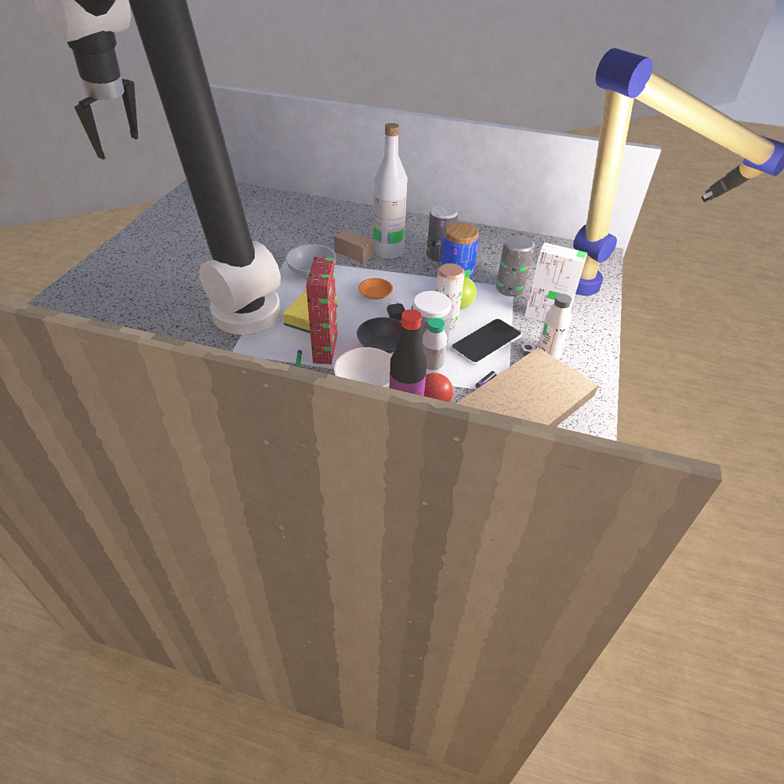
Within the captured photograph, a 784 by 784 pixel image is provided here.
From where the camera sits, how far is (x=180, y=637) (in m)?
1.371

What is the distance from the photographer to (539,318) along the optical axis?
1264 millimetres

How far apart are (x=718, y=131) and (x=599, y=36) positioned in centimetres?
355.6

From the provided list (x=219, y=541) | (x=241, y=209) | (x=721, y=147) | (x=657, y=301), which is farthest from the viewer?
(x=721, y=147)

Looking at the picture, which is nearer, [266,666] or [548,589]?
[548,589]

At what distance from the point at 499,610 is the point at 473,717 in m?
0.461

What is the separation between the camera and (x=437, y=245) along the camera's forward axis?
1389 millimetres

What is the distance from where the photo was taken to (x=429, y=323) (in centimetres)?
106.8

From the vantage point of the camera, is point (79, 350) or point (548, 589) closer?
point (79, 350)

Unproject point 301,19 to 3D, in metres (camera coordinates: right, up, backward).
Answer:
(-0.487, 2.001, -3.145)

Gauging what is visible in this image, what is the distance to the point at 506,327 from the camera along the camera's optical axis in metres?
1.234

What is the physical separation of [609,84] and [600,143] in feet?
0.371

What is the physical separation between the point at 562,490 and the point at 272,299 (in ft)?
2.632

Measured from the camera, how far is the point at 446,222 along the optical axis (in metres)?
1.345

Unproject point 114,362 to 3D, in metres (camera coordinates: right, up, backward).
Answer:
(-0.338, 0.036, -0.714)

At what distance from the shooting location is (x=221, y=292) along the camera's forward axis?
45.09 inches

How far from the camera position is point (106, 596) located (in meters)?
1.326
